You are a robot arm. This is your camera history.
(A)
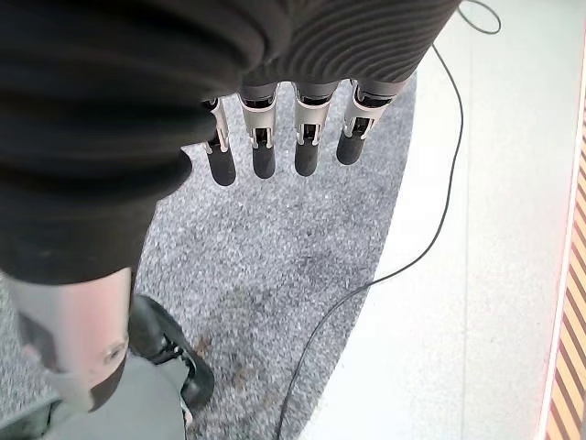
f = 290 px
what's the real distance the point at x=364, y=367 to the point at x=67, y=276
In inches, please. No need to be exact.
They're about 22 inches apart.
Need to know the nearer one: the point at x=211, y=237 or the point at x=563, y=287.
The point at x=211, y=237 is nearer the lens.
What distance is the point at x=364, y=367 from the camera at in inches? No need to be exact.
Maybe 20 inches.
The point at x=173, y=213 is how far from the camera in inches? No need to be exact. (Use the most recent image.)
21 inches.
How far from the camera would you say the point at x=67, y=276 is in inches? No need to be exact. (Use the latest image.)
It's roughly 2 inches from the lens.
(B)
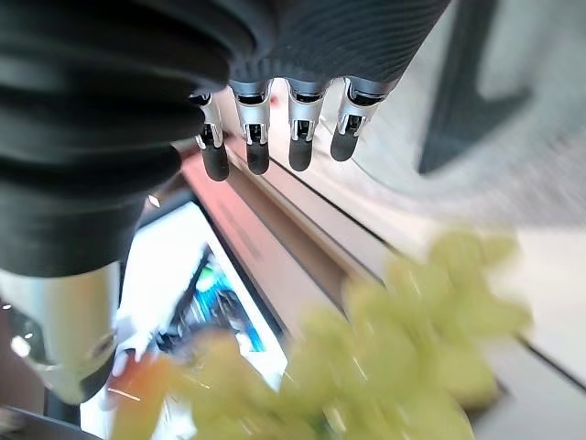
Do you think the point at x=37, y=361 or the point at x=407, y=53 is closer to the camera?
The point at x=407, y=53, by the look of it.
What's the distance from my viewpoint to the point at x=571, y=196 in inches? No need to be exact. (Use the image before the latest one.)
The camera is 29 inches from the point at x=571, y=196.
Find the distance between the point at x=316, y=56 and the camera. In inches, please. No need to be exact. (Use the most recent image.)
3 inches or so.
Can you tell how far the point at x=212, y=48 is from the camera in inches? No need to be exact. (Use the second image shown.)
2 inches or so.
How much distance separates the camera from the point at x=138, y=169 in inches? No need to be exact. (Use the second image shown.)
2 inches from the camera.
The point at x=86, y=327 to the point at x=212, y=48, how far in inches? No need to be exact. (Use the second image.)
About 4 inches, straight-line.
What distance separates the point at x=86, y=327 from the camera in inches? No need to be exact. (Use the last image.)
The point at x=86, y=327 sits about 4 inches away.
